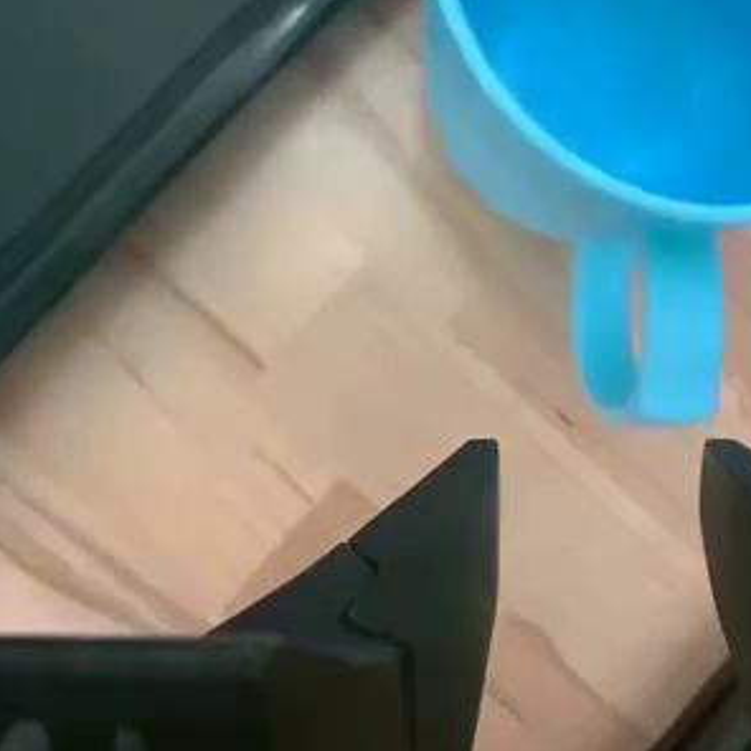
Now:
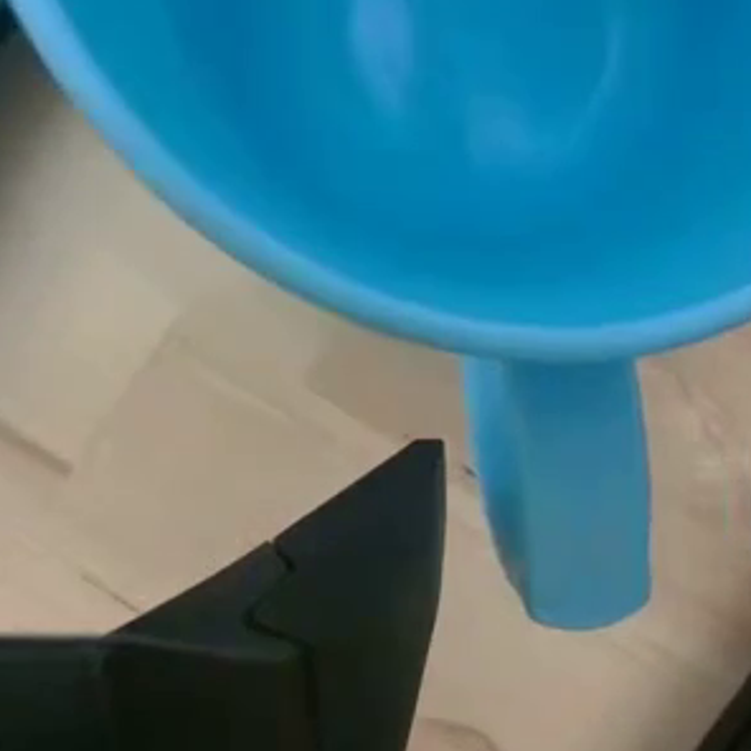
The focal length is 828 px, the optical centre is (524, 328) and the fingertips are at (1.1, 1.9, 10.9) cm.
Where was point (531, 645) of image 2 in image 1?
[589, 551]
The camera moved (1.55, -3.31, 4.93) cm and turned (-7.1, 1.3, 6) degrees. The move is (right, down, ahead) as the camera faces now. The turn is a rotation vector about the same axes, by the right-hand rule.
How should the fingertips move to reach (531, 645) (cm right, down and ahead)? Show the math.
Match in image 1: (589, 551)
Lens distortion: small
Without the rotation = (589, 551) rotated by (7.1, -1.3, -6) degrees = (586, 437)
Parallax in y = 437 - 645 = -208 px
Pixels from centre = 437 - 328 = 109 px
Depth = (focal length * move down - pixels from centre * move ahead) / parallax = (828 * (-3.31) - 109 * 4.93) / (-208) = (-2740.68 - 537.37) / (-208) = -3278.05 / (-208) = 15.8 cm
Right of the camera = (x - centre x) * depth / focal length = (531 - 524) * 15.8 / 828 = 0.1 cm
Down from the camera = (y - centre y) * depth / focal length = (645 - 328) * 15.8 / 828 = 6.0 cm
From the fingertips = (right, down, depth) - fingertips = (0.1, 6.0, 15.8) - (1.1, 1.9, 10.9) = (-1.0, 4.1, 4.9) cm
Between the fingers? no
